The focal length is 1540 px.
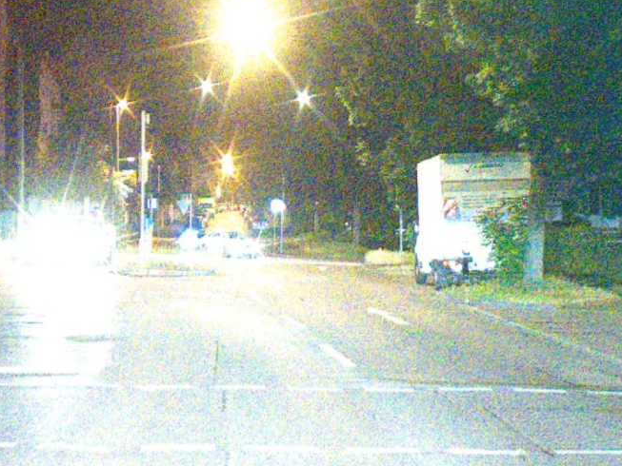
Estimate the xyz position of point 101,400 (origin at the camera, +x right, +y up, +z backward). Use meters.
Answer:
(-1.80, -1.37, -13.17)

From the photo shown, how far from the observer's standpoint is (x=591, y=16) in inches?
1369

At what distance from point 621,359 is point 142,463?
9.57 meters

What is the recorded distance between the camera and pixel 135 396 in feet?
44.2

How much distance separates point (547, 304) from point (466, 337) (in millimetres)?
6887

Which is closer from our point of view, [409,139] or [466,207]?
[466,207]

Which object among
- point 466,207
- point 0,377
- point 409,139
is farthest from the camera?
point 409,139

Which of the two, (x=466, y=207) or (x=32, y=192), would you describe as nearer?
(x=466, y=207)

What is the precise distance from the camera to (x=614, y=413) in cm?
1276

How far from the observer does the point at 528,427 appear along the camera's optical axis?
38.7 ft

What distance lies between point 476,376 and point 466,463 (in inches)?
238

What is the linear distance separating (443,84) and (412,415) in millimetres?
34156

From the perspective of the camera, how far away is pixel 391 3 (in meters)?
46.3

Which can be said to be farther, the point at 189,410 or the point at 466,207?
the point at 466,207

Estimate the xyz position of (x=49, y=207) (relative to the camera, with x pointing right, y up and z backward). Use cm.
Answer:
(-1260, 116, -7356)

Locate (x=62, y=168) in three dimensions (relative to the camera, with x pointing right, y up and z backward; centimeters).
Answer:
(-1284, 317, -7910)

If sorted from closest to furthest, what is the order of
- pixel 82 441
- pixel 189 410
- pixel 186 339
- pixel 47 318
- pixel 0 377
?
1. pixel 82 441
2. pixel 189 410
3. pixel 0 377
4. pixel 186 339
5. pixel 47 318

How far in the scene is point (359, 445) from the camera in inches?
415

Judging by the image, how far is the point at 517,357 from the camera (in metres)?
18.3

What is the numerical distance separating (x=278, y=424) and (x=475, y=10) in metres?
20.0

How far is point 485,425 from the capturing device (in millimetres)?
11770

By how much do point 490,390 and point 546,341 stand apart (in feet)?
20.7

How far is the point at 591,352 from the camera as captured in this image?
18.9 metres
